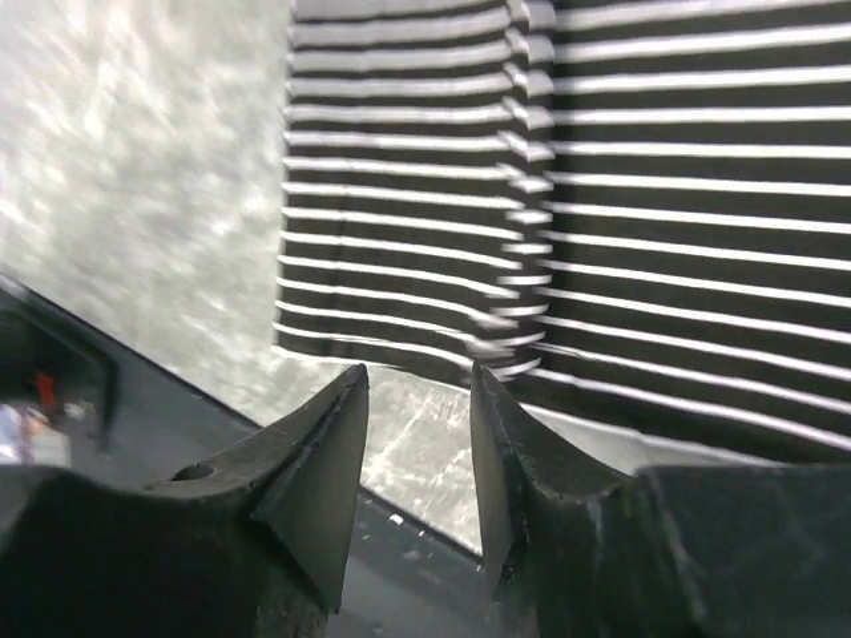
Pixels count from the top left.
**Is the striped fabric seen at <583, 196> found on the right side of the jaws from the camera's view?
1) Yes 2) No**
1

**Along the tool's pointing axis, how far past the tip is the striped fabric seen at <583, 196>?
1) 6 centimeters 2) 3 centimeters 3) 1 centimeter 4) 2 centimeters**
1

